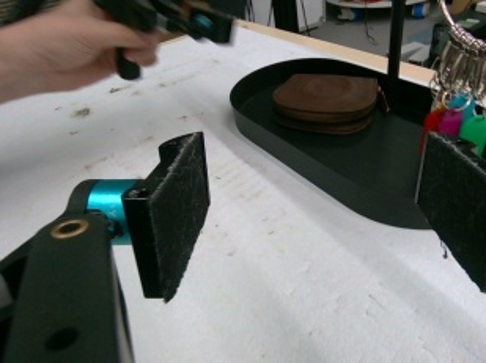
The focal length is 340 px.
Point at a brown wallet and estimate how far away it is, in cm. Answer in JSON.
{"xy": [324, 102], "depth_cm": 34.0}
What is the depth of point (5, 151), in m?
0.398
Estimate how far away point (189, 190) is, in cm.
9.3
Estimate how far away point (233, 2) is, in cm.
33.2
